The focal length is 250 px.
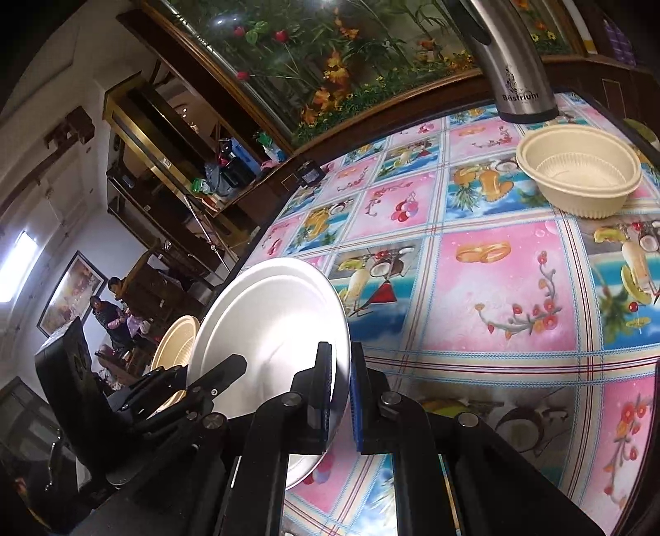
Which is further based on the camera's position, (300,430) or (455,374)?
(455,374)

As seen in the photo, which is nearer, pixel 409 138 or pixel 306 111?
pixel 409 138

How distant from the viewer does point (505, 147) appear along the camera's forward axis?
0.874ft

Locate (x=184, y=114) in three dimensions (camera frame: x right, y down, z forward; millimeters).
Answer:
(-1448, -1612, 1680)

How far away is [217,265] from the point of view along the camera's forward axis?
3426mm

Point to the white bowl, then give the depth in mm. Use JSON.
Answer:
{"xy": [268, 326], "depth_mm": 190}

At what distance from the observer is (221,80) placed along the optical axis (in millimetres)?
1064

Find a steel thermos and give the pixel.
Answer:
(516, 62)

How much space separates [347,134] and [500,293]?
1.32 meters

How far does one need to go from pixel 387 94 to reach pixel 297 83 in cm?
51.6

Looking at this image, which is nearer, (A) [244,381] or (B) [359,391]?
(B) [359,391]

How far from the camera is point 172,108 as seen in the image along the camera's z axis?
157.8 cm

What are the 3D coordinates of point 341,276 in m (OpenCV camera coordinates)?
(0.005, -0.009, 0.308)

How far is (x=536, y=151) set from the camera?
0.18m

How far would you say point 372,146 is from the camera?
55.2 centimetres

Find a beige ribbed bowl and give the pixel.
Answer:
(578, 169)

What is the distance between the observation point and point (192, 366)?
176mm

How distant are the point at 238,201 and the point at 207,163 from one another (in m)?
0.48

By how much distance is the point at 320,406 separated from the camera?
0.08 m

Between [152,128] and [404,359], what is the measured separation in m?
2.60
